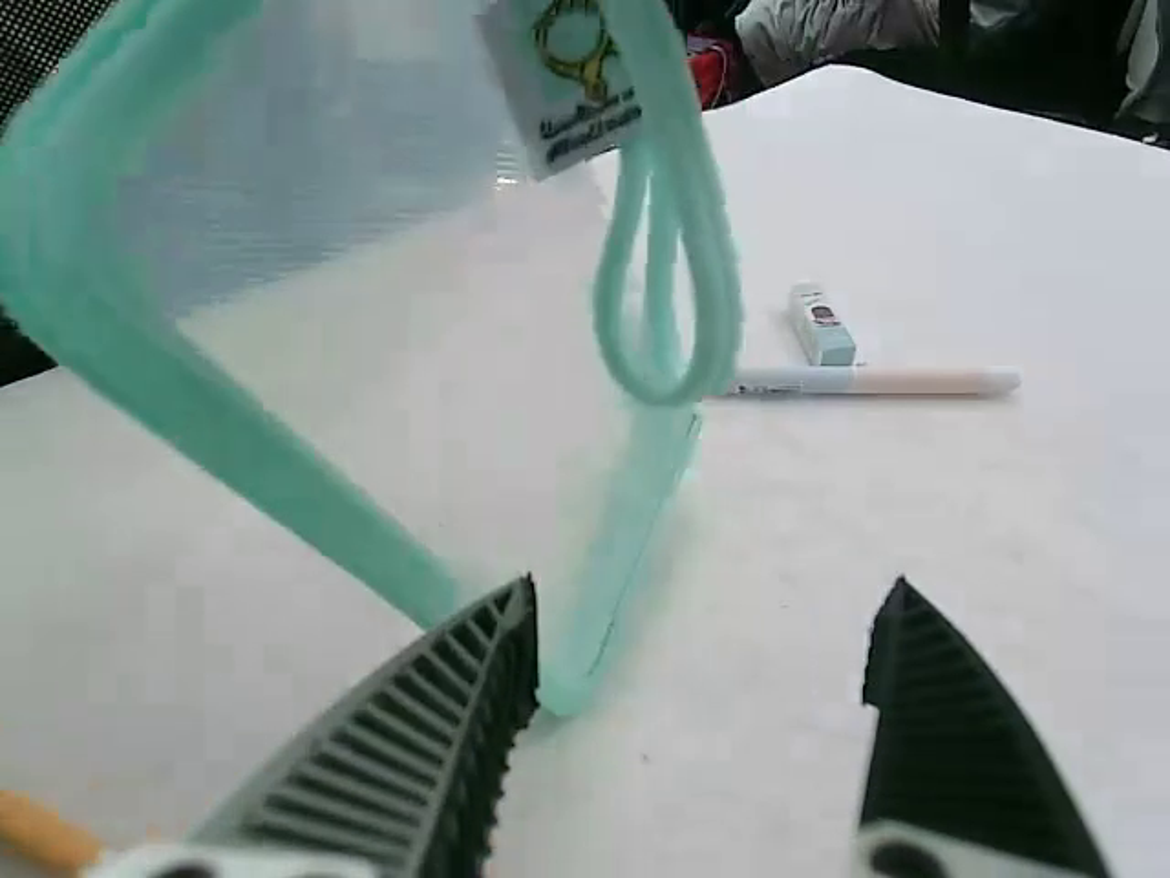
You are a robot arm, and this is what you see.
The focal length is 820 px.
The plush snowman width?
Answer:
no plush snowman visible
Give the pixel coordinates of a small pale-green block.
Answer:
(823, 328)
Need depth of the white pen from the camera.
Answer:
37.4 cm
